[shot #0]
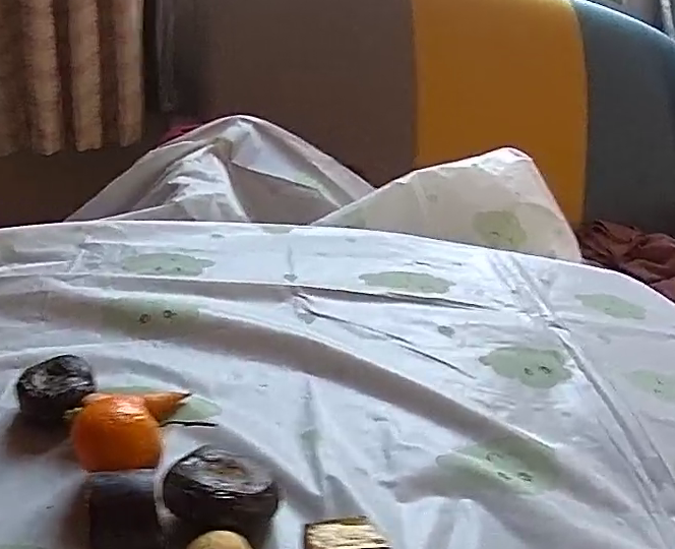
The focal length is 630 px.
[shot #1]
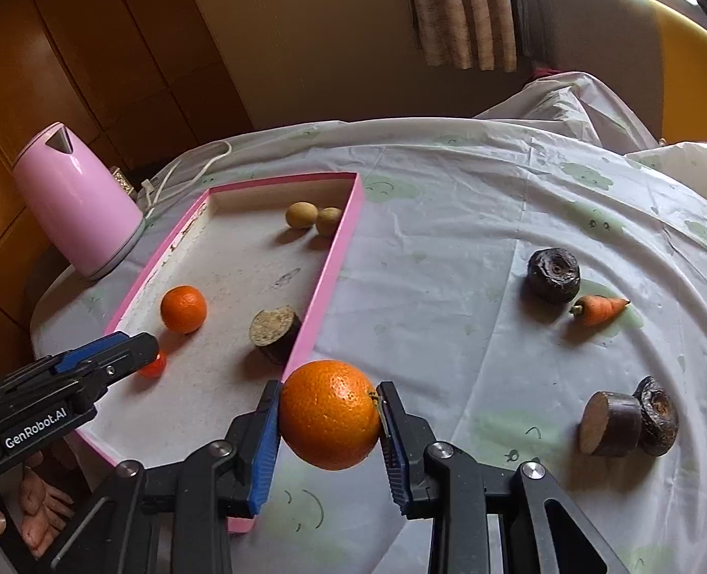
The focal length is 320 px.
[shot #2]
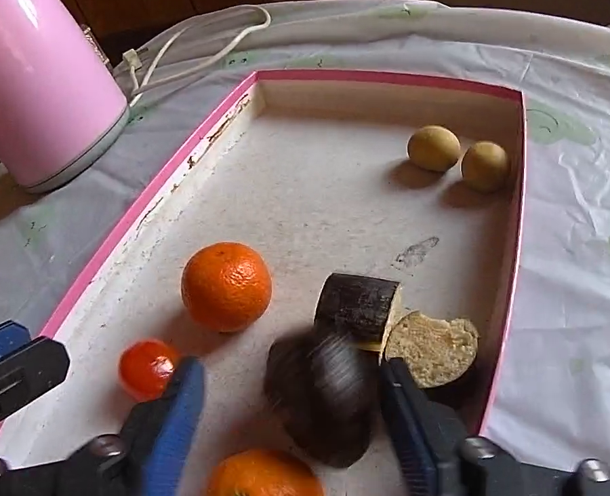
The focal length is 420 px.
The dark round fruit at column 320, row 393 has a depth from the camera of 117 millimeters.
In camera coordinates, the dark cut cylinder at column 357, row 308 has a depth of 142 millimeters.
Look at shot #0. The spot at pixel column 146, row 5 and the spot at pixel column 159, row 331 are 988 millimeters apart.
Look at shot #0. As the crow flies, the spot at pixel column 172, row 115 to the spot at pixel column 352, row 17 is 404 millimeters.
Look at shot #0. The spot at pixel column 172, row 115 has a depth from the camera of 1211 millimeters.
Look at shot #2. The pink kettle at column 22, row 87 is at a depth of 279 millimeters.
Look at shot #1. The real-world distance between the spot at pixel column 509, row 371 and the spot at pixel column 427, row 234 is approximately 134 millimeters.
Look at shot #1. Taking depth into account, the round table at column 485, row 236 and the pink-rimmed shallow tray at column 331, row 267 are 131 millimeters apart.
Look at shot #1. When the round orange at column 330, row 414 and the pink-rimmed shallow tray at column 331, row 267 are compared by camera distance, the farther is the pink-rimmed shallow tray.
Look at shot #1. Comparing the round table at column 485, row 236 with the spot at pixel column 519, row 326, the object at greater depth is the round table at column 485, row 236.
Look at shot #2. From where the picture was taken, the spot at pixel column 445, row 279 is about 179 millimeters away.
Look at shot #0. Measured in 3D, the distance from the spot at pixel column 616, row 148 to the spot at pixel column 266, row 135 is 813 millimeters.
